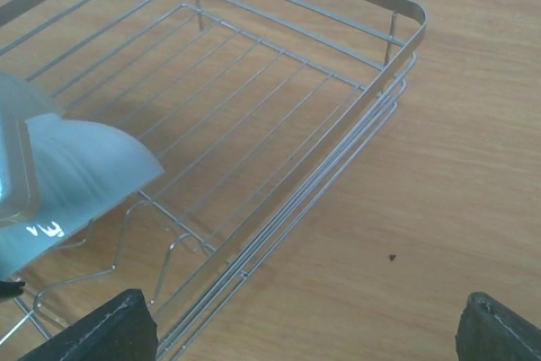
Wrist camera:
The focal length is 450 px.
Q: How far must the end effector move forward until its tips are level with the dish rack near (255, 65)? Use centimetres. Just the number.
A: 38.4
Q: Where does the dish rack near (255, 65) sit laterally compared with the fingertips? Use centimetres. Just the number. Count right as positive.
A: -5.4
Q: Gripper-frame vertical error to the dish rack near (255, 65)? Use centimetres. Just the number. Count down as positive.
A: 4.1
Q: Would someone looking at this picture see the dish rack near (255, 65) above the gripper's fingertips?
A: yes
